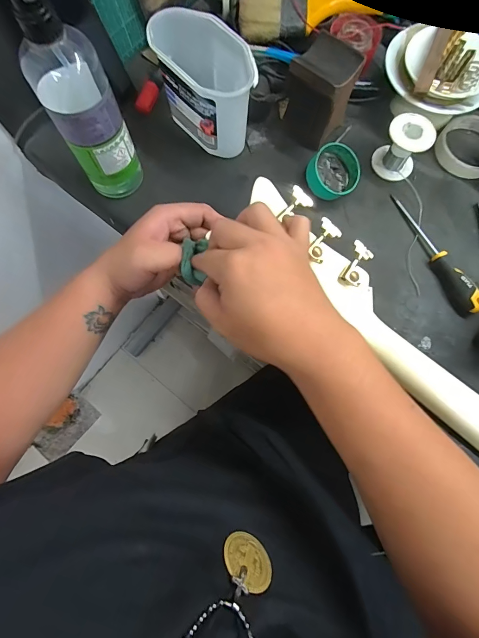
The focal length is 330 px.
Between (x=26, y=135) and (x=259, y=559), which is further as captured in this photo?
(x=26, y=135)

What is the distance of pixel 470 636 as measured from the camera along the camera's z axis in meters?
0.205

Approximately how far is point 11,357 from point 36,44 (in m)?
0.261

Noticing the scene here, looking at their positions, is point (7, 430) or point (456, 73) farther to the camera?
point (456, 73)

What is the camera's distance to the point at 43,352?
32.2 cm

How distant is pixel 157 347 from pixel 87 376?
23.7 centimetres

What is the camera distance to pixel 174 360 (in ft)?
3.703

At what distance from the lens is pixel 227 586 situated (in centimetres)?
23.6

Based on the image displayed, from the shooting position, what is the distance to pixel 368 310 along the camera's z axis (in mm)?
382

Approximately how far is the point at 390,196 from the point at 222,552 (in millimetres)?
431

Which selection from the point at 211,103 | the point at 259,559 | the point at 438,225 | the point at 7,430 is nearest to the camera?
the point at 259,559

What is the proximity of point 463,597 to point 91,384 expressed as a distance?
107.5cm

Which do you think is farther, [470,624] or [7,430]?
[7,430]

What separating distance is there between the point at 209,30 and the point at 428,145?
0.287m

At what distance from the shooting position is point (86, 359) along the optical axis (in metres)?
0.366

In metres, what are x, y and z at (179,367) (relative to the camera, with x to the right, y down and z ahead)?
(-0.204, 0.165, 1.128)

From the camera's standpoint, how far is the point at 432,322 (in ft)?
1.277

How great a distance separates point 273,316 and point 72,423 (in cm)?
110.6

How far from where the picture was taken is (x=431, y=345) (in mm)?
383

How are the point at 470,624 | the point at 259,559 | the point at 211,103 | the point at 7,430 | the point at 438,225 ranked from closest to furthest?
the point at 470,624 < the point at 259,559 < the point at 7,430 < the point at 211,103 < the point at 438,225

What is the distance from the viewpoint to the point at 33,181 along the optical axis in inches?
19.54

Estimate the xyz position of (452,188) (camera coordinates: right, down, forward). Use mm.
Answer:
(278, -171, 435)

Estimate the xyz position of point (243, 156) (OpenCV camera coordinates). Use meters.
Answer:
(0.006, -0.218, 0.447)
